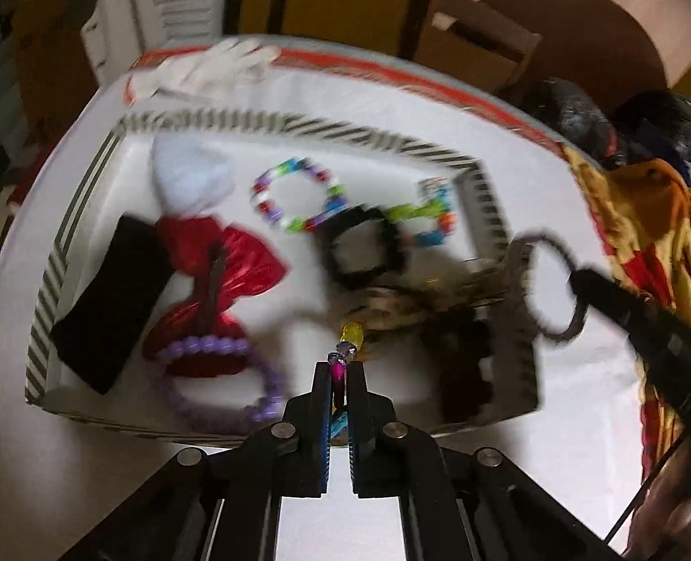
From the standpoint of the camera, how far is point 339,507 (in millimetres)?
145

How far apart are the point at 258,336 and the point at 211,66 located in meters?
0.323

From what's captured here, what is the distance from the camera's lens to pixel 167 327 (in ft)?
0.481

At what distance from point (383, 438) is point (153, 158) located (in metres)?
0.207

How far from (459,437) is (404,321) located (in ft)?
0.319

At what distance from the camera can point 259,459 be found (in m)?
0.061

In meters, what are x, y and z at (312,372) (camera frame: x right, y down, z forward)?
(-0.020, 0.055, 0.176)

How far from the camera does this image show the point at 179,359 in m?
0.144

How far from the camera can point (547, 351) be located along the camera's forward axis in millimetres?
238

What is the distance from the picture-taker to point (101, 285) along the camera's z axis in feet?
0.427

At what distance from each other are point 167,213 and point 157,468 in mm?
156

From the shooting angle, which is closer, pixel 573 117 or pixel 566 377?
pixel 566 377

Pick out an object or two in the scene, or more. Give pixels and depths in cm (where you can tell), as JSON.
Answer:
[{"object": "braided ring bracelet", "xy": [550, 282]}, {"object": "white glove", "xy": [212, 68], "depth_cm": 26.8}, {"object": "purple bead bracelet", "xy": [227, 381]}, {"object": "multicolour bead bracelet", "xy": [291, 198]}, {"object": "black scrunchie", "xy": [360, 248], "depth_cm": 22.1}, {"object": "red foil bow", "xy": [222, 277], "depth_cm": 16.5}]

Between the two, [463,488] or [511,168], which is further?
[511,168]

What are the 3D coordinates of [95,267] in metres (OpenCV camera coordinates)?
(-0.175, -0.011, 0.160)

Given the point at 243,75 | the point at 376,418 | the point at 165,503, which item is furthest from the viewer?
the point at 243,75

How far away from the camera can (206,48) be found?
0.970ft

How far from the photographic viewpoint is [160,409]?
140 mm
